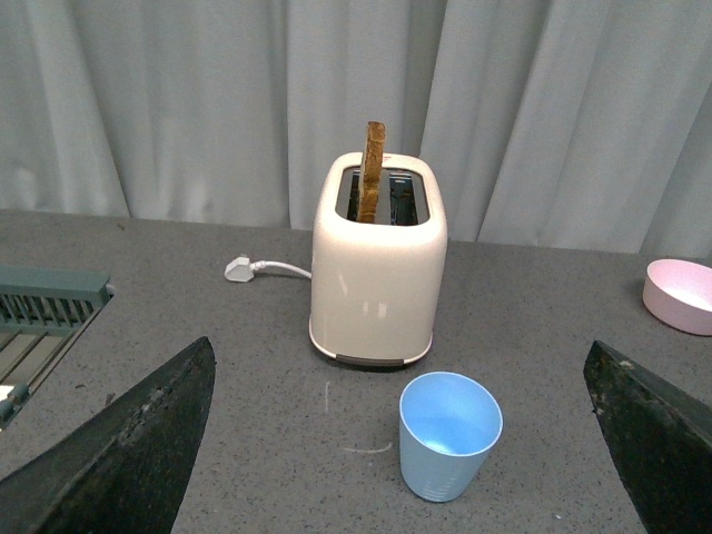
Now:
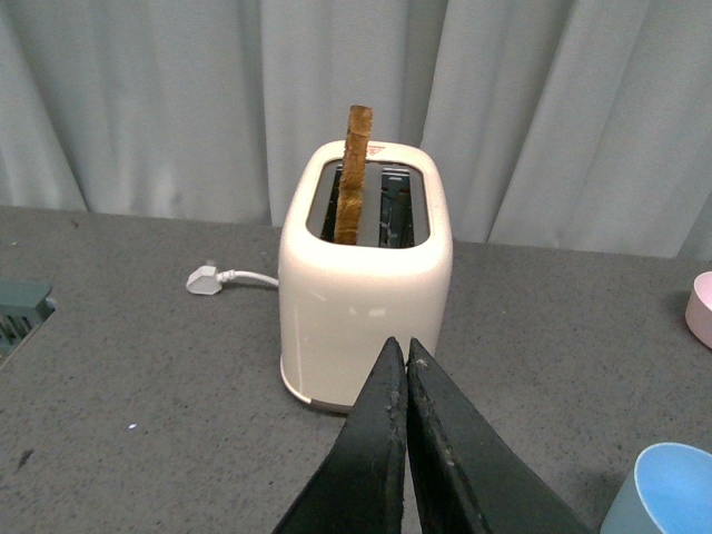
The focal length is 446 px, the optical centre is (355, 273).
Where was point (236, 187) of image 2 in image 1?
[261, 195]
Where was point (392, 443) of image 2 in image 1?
on the gripper
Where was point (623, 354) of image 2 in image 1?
[590, 326]
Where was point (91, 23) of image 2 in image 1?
[147, 60]
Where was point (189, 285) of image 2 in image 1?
[227, 273]
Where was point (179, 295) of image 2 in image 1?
[218, 282]
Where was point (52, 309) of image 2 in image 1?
[111, 295]
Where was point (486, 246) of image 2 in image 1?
[476, 244]
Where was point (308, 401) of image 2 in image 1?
[334, 355]
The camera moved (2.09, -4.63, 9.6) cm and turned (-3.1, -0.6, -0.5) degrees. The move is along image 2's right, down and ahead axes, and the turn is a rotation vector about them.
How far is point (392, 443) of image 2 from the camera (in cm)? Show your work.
Same point in image 1: it moves with the camera, so can't triangulate
Depth ≈ 6.8 cm
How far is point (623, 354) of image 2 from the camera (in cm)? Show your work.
Same point in image 1: (590, 326)
Lens distortion: small
With the camera's turn undone = (590, 326) rotated by (3.1, 0.6, 0.5) degrees = (594, 304)
Parallax in y = 304 − 354 = -50 px
Pixels from centre = 304 − 273 = 31 px
Depth = (focal length × move down − pixels from centre × move ahead) / parallax = (446 × (-4.63) − 31 × 9.6) / (-50) = (-2064.98 − 297.6) / (-50) = -2362.58 / (-50) = 47.3 cm
